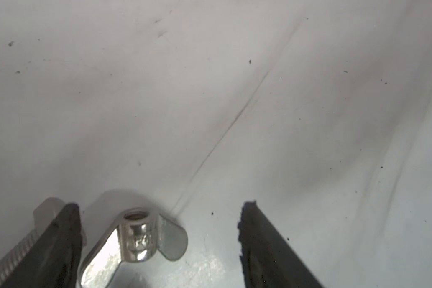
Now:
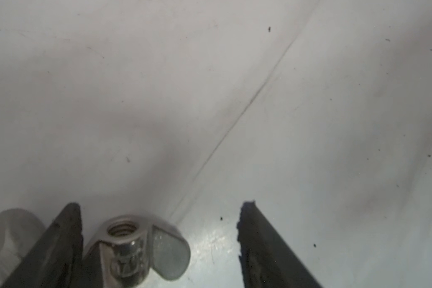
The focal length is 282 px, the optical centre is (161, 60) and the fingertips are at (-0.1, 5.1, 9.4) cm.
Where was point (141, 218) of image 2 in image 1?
[150, 209]
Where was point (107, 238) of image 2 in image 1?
[124, 222]
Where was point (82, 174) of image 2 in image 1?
[103, 174]
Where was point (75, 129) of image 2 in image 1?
[98, 138]
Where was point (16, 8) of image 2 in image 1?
[57, 43]
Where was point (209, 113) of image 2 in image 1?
[202, 127]
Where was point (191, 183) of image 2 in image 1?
[188, 183]
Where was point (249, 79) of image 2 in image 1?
[234, 101]
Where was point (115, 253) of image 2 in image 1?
[132, 232]
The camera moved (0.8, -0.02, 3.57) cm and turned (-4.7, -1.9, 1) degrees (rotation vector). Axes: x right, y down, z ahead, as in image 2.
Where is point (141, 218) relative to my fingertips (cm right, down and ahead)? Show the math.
Match in image 1: (150, 209)
Lens distortion: small
Corrected for the turn = (150, 209) rotated by (4.7, 1.9, -1) degrees = (162, 181)
Shift in y = 181 - 218 = -37 px
Pixels from centre = 181 - 60 = 121 px
Depth = (focal length * move down - pixels from centre * move ahead) / shift = (282 * (-0.02) - 121 * 3.57) / (-37) = (-5.64 - 431.97) / (-37) = -437.61 / (-37) = 11.8 cm
Right of the camera: about -0.8 cm
Down from the camera: about 6.2 cm
Offset = (right, down, depth) - fingertips = (-0.8, 6.2, 11.8) - (-0.1, 5.1, 9.4) = (-0.7, 1.1, 2.4) cm
Is that point where the fingertips would close? no
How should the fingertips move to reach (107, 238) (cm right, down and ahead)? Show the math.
Match in image 1: (124, 222)
Lens distortion: small
Corrected for the turn = (124, 222) rotated by (4.7, 1.9, -1) degrees = (137, 193)
Shift in y = 193 - 238 = -45 px
Pixels from centre = 193 - 60 = 133 px
Depth = (focal length * move down - pixels from centre * move ahead) / shift = (282 * (-0.02) - 133 * 3.57) / (-45) = (-5.64 - 474.81) / (-45) = -480.45 / (-45) = 10.7 cm
Right of the camera: about -2.1 cm
Down from the camera: about 6.3 cm
Offset = (right, down, depth) - fingertips = (-2.1, 6.3, 10.7) - (-0.1, 5.1, 9.4) = (-2.0, 1.2, 1.3) cm
Is that point where the fingertips would close? maybe
